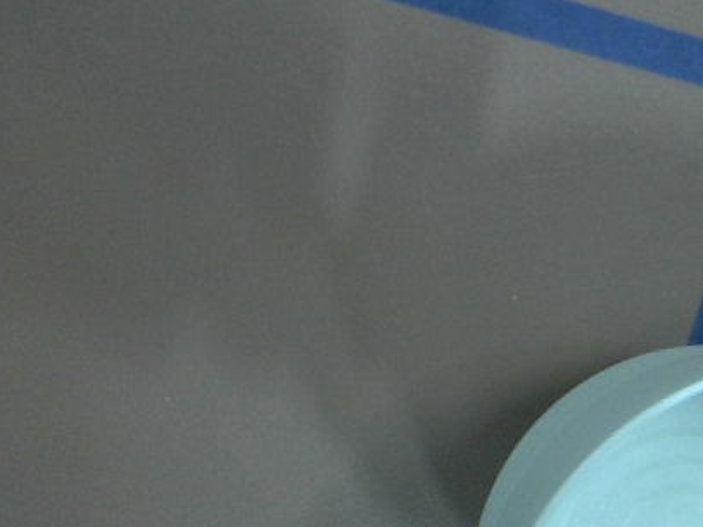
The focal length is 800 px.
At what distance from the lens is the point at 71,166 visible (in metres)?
0.17

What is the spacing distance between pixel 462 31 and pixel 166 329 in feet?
0.30

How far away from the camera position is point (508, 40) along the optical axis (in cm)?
16.6

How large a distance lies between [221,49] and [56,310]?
6.6 cm

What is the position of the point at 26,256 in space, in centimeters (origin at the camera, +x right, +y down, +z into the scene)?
(-6.8, -0.2, 17.5)

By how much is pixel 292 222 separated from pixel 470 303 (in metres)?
0.04

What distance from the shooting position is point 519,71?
0.550 feet

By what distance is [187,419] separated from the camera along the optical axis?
0.614ft

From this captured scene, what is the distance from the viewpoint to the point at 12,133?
0.17 metres

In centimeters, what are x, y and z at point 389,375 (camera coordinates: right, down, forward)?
(0.9, 2.6, 18.6)

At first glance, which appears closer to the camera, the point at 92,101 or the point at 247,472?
the point at 92,101

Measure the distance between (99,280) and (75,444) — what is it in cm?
3.9

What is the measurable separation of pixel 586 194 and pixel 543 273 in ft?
0.07

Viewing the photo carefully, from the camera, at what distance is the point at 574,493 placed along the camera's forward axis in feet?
0.61

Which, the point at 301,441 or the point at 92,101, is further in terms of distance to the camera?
the point at 301,441

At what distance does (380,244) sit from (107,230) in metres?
0.06

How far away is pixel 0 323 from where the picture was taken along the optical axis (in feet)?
0.59

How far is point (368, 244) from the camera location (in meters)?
0.18

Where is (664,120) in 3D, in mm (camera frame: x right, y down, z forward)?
(69, -32, 172)

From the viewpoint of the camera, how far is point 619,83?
0.17 m
